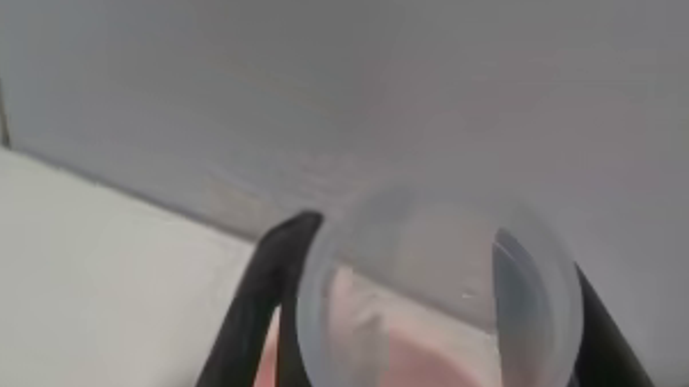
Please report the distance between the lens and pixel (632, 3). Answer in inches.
9.5
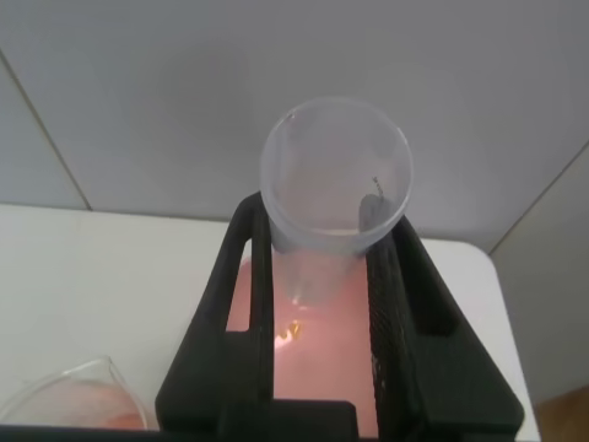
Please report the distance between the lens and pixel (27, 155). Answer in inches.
12.7
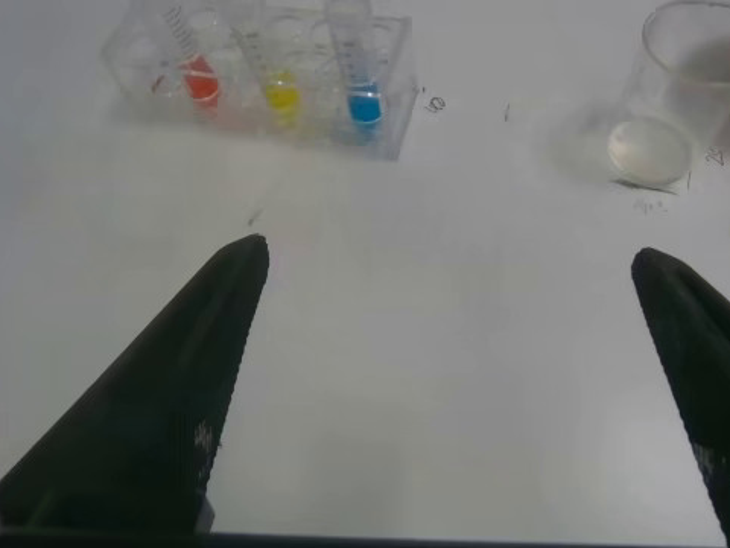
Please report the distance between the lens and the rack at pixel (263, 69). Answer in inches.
15.2
